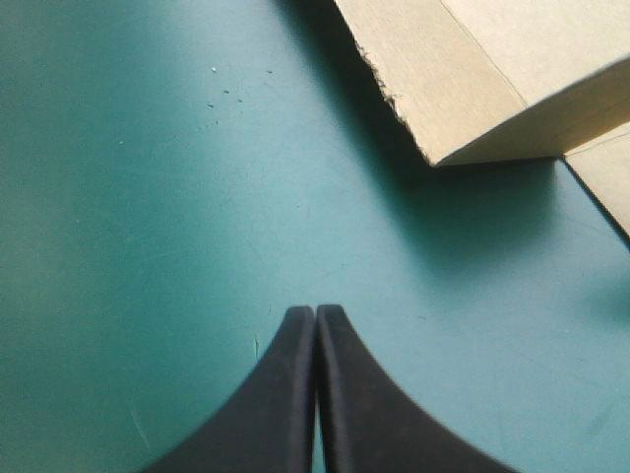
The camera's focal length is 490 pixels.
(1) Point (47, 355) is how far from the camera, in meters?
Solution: About 0.210 meters
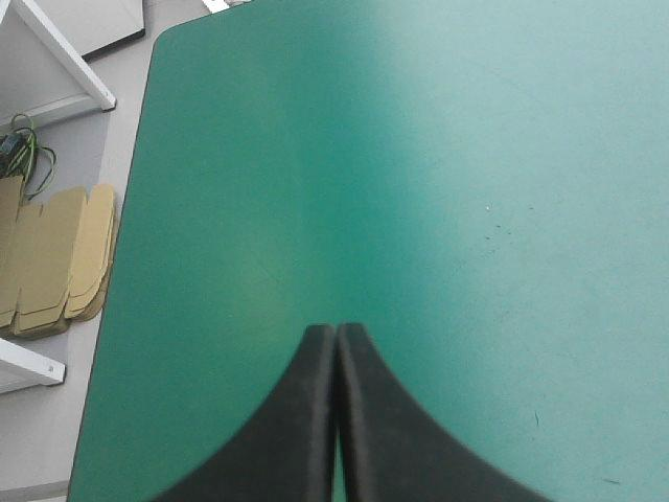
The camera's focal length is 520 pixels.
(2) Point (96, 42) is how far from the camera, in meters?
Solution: About 2.253 meters
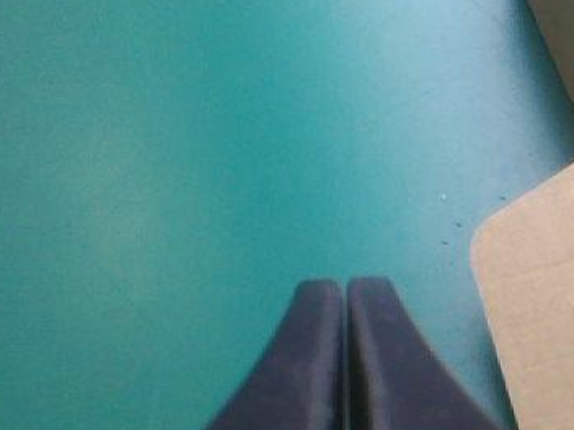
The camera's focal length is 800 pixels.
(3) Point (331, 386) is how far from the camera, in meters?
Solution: About 0.092 meters
